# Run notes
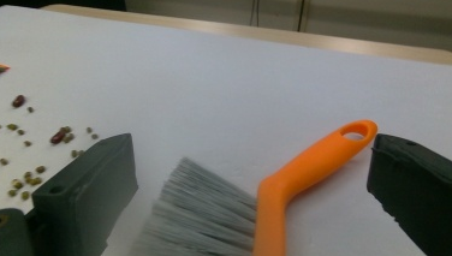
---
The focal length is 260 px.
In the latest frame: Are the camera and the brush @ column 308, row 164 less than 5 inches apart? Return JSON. {"answer": false}
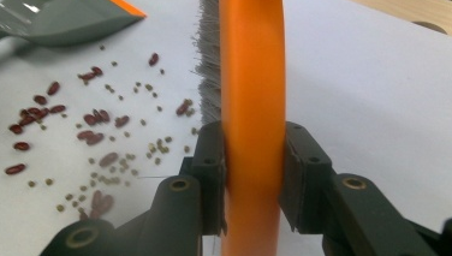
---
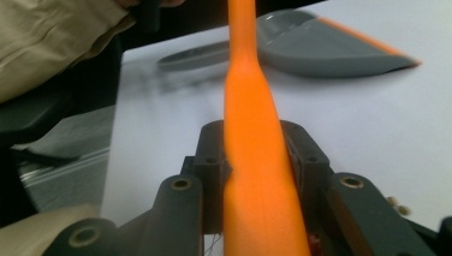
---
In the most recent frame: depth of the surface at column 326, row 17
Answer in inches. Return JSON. {"answer_in": 15.8}
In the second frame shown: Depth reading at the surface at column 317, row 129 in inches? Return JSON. {"answer_in": 9.0}
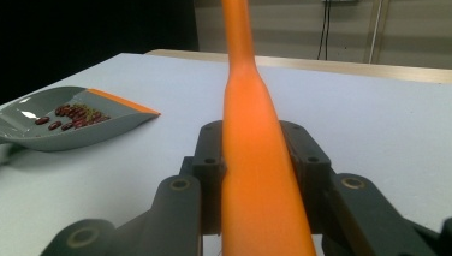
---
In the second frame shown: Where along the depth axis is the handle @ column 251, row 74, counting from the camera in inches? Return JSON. {"answer_in": 3.3}
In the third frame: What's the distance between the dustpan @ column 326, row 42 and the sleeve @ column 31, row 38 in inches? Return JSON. {"answer_in": 12.7}
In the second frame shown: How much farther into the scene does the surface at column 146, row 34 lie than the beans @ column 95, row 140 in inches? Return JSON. {"answer_in": 3.4}
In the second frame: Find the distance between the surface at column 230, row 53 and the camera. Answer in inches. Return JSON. {"answer_in": 3.4}
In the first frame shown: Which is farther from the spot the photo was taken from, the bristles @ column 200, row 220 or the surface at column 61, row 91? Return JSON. {"answer": "surface at column 61, row 91"}
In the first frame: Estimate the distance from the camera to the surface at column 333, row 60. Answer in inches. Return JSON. {"answer_in": 12.4}
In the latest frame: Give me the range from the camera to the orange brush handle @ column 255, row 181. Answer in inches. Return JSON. {"answer_in": 3.1}
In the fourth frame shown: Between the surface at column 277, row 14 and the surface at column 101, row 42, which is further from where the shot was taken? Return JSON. {"answer": "surface at column 277, row 14"}
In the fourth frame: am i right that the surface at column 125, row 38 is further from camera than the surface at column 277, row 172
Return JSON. {"answer": true}
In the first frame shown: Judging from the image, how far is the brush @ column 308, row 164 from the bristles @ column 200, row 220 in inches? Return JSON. {"answer_in": 3.2}
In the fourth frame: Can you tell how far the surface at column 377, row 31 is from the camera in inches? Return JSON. {"answer_in": 48.4}
